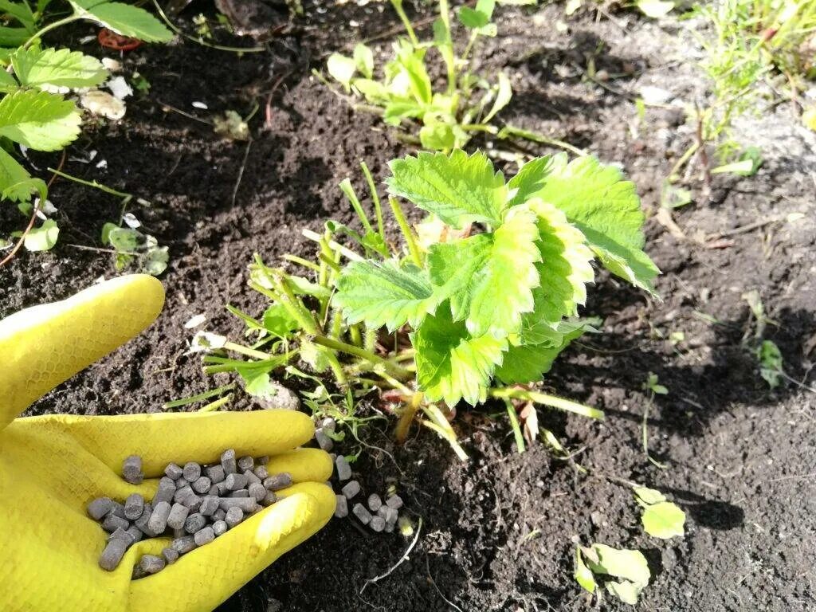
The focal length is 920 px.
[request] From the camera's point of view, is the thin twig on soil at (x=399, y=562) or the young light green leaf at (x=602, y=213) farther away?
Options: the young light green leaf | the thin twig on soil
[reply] the thin twig on soil
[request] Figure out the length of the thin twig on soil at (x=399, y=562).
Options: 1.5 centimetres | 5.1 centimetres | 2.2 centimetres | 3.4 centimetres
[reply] 5.1 centimetres
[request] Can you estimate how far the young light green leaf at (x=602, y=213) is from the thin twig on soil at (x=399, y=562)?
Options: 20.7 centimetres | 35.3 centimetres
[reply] 20.7 centimetres
